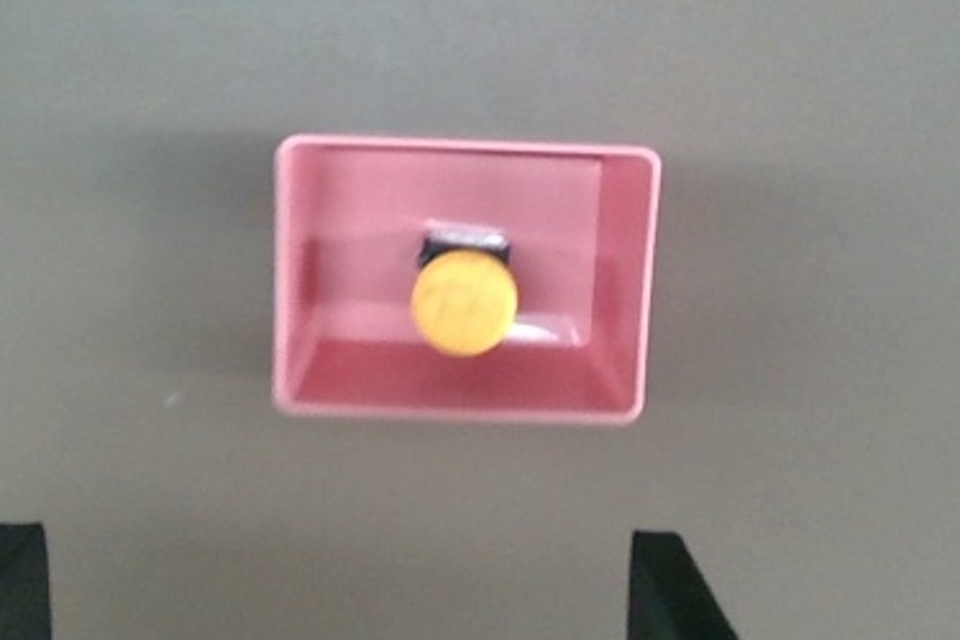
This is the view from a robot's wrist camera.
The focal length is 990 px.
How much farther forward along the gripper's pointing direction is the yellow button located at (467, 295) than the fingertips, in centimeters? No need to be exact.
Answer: 20 cm in the pointing direction.
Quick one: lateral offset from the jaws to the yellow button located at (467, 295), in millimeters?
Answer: 32 mm to the right, roughly.
